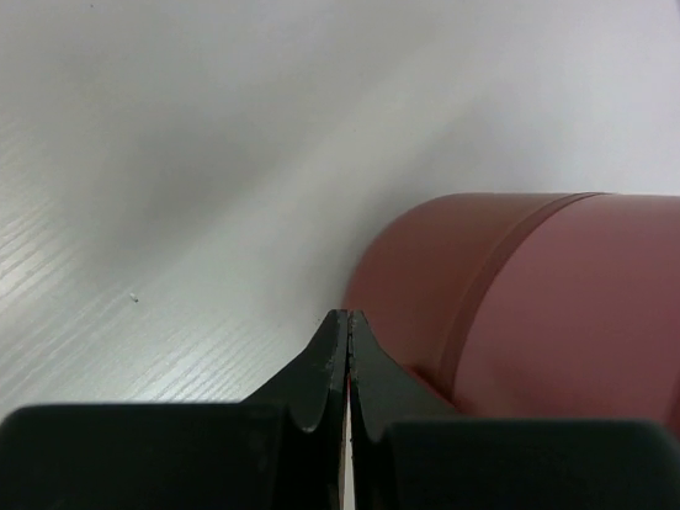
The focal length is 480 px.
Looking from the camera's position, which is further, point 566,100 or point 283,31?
point 566,100

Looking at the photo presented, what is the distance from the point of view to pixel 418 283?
0.185 m

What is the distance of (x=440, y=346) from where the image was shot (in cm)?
15.9

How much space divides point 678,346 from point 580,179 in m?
0.242

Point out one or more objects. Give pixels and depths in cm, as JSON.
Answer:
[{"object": "box", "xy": [546, 309], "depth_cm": 13.1}]

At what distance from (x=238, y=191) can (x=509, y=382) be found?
0.450 ft

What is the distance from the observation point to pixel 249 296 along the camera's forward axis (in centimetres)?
22.1

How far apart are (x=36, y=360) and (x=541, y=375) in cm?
18.0

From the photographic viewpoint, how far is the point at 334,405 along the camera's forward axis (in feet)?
0.259

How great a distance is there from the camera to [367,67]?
0.235 m

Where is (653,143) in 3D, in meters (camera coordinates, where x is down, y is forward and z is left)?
(-0.082, 0.350, -0.230)

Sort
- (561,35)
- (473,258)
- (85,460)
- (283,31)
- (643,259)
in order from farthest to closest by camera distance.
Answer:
(561,35)
(283,31)
(473,258)
(643,259)
(85,460)

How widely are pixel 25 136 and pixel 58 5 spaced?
49mm

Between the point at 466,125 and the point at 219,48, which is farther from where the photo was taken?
the point at 466,125

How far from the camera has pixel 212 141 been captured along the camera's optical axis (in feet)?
0.672

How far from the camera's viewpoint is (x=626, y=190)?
0.341 metres

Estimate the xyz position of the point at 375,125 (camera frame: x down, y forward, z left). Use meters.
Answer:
(-0.065, 0.240, -0.018)

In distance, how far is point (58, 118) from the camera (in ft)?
0.584
